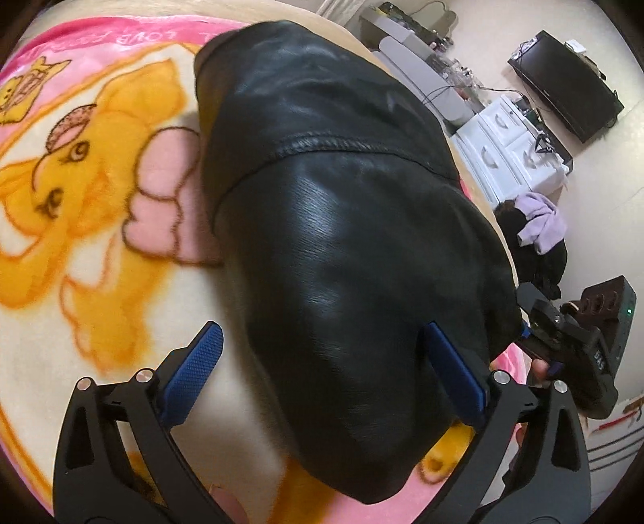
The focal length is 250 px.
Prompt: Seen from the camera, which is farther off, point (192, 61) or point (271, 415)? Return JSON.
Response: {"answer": "point (192, 61)"}

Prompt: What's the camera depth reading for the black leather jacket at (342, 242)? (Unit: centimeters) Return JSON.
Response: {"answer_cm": 8.9}

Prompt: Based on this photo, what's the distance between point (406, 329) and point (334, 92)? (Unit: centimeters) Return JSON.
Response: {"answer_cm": 12.0}

